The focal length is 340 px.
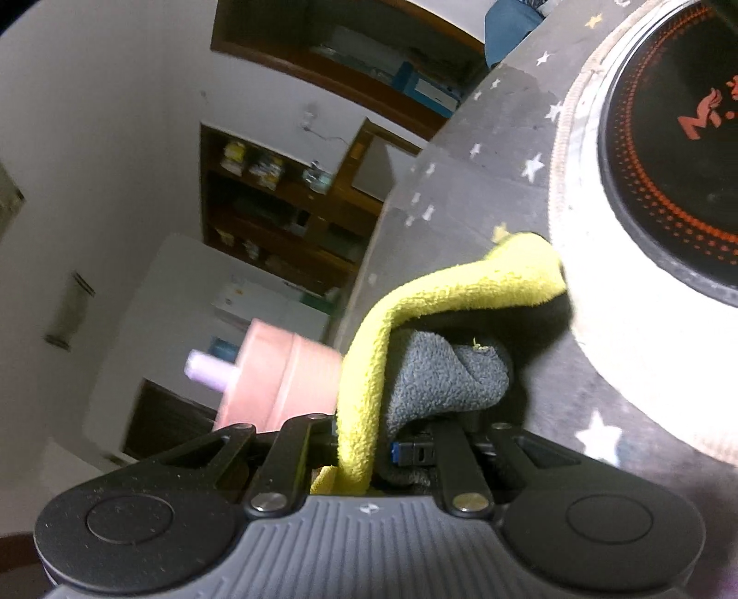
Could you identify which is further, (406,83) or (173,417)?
(173,417)

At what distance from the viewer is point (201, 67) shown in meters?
1.889

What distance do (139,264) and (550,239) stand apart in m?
4.608

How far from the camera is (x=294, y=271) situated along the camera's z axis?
178.45 inches

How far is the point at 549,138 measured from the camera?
17.2 cm

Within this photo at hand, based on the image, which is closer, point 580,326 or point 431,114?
point 580,326

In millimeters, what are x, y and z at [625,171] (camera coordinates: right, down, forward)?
(115, -67, 112)

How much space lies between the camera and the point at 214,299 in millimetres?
4179

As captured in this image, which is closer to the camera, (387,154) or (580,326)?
(580,326)

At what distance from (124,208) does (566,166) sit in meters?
3.879

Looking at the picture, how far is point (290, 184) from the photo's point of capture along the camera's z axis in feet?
10.744

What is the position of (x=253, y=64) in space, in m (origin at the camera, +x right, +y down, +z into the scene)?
(-0.839, -1.837, 1.851)

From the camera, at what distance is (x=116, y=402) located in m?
3.344

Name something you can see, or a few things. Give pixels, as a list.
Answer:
- container (286, 383)

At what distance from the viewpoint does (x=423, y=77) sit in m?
2.743

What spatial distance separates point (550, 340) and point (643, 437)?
0.060 metres

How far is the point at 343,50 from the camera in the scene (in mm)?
2942

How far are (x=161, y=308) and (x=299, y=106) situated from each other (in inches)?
122.61
